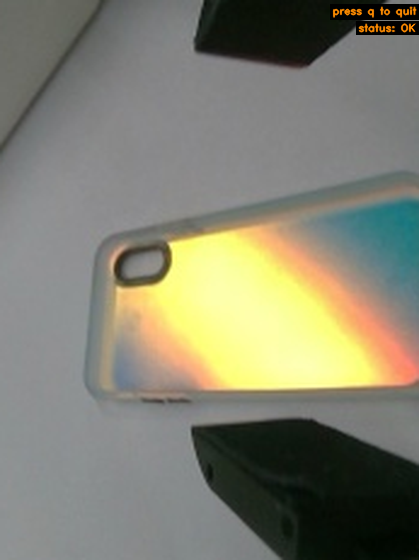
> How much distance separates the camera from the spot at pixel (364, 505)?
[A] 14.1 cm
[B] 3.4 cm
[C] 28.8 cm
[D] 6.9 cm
D
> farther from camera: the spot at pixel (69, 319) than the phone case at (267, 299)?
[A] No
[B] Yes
B
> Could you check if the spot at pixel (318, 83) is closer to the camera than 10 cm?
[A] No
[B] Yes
A
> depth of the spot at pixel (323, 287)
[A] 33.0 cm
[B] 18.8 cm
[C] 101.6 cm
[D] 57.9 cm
B
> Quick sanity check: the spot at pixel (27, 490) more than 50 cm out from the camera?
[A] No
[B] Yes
A
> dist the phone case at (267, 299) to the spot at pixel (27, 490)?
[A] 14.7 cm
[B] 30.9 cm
A
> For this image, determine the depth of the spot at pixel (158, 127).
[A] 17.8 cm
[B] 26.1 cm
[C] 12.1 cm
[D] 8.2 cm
B
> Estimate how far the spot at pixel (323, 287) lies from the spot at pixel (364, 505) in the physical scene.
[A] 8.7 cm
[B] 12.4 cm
B
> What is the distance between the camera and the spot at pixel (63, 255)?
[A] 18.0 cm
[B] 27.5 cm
B
